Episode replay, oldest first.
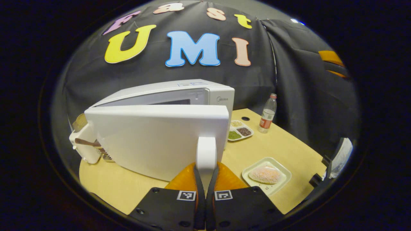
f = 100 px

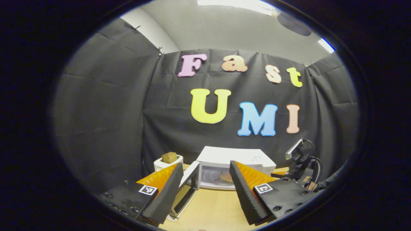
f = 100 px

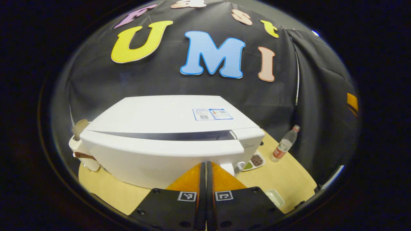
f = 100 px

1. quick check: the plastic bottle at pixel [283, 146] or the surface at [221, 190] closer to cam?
the surface at [221, 190]
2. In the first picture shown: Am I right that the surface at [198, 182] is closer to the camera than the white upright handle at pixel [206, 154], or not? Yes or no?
yes
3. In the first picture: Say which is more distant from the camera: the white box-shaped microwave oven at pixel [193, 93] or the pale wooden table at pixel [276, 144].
the pale wooden table
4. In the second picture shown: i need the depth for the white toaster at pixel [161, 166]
498 millimetres
